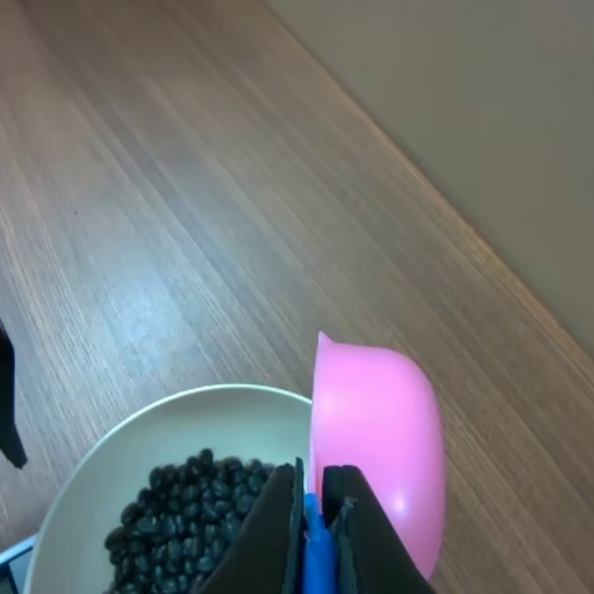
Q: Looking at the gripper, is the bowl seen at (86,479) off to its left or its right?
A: Left
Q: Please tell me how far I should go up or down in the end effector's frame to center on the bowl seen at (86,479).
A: 10.7 centimeters down
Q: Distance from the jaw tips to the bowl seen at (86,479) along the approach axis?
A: Around 11.4 centimeters
